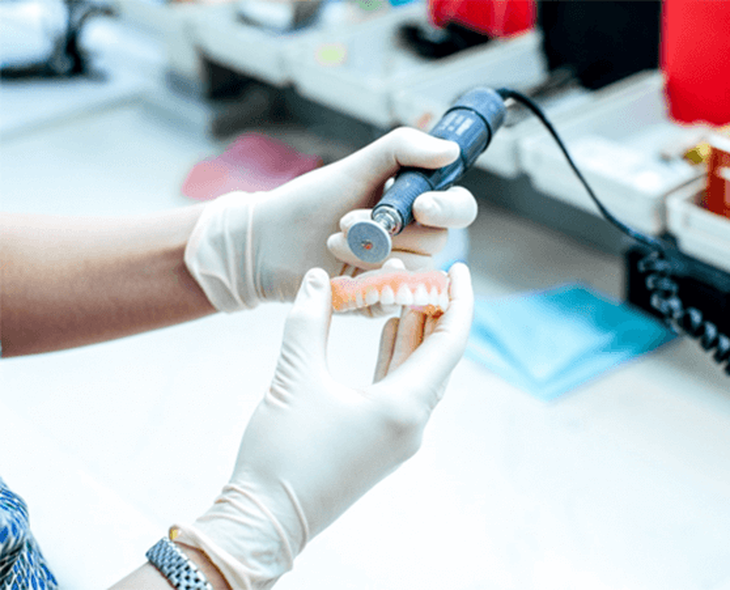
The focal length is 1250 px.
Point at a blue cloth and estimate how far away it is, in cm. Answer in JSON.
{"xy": [559, 338], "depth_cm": 98.7}
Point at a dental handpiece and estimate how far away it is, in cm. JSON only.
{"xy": [420, 181], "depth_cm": 74.3}
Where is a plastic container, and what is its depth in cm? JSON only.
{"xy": [615, 153], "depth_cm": 98.2}
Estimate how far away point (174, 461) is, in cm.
90.1
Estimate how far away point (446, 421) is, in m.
0.93
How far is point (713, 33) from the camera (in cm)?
99.8
